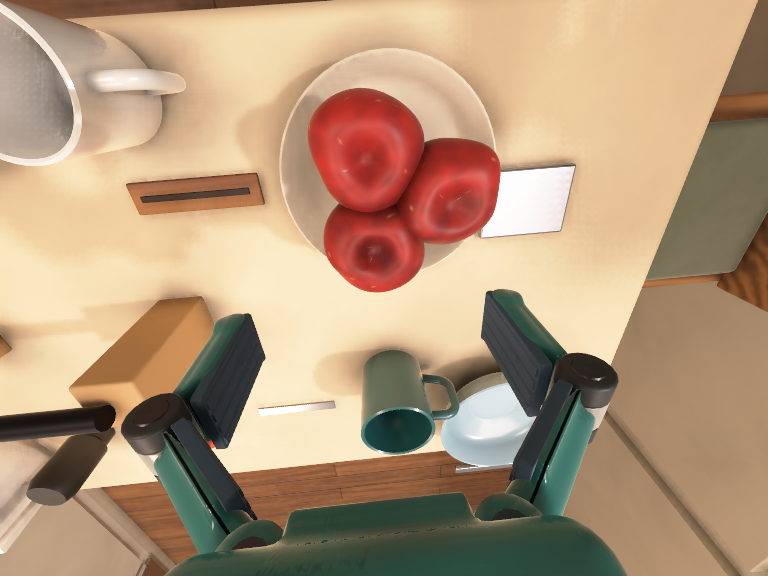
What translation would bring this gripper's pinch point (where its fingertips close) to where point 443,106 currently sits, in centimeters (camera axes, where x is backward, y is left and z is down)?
(-12.5, -5.5, -16.6)

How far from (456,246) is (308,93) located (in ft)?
0.57

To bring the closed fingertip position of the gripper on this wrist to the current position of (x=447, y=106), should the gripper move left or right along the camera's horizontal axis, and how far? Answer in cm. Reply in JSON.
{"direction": "right", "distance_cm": 5.8}

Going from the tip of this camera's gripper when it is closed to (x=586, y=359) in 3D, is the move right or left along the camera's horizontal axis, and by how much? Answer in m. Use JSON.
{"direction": "right", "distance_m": 0.064}

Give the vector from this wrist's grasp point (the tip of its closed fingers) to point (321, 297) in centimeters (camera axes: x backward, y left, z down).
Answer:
(-23.1, 6.8, -0.4)

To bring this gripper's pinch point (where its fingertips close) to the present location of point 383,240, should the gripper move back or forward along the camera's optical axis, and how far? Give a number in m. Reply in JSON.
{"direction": "forward", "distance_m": 0.067}

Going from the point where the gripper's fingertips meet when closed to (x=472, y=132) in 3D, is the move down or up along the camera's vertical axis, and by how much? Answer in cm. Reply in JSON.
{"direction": "up", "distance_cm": 14.5}

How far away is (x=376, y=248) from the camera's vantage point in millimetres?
213

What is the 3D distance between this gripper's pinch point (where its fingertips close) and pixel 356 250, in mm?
77

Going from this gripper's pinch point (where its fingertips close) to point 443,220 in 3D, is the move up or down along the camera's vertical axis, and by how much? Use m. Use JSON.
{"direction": "up", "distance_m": 0.058}

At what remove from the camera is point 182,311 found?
326 mm

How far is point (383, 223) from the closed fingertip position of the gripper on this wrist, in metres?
0.08

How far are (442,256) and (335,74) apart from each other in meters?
0.17

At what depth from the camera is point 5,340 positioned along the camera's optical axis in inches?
14.40

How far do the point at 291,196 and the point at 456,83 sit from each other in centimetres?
15.5

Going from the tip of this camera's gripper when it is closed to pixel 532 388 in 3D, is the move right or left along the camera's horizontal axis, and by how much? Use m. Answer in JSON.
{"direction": "right", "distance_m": 0.052}

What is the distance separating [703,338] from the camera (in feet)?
3.20

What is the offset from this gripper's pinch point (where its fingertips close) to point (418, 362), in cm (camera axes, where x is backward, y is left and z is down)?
(-29.3, -5.2, 8.6)

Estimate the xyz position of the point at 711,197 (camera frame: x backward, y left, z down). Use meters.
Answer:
(-0.615, -0.643, -0.178)

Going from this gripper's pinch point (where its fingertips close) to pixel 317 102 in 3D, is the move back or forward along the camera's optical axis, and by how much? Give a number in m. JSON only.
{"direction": "forward", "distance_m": 0.106}
